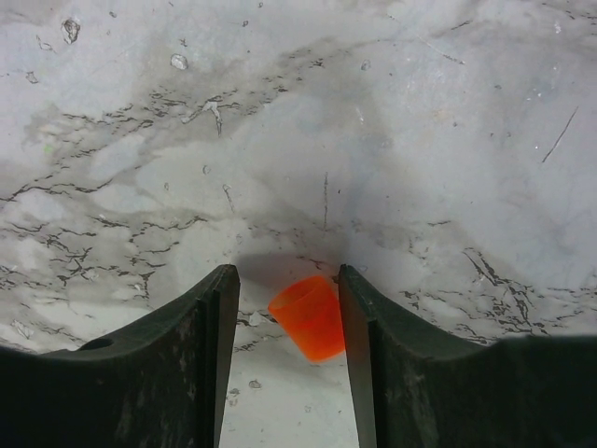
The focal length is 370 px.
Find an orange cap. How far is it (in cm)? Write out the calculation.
Location: (305, 308)
Opposite edges: (290, 287), (342, 351)
Size in pixels = √((342 - 290)² + (351 - 287)²) = 82 px
Real size ≈ 3.4 cm
Distance from the camera = focal length × real size / size in pixels = 370 × 3.4 / 82 = 15.3 cm
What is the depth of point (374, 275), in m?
0.15
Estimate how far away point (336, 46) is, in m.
0.12
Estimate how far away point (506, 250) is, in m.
0.14
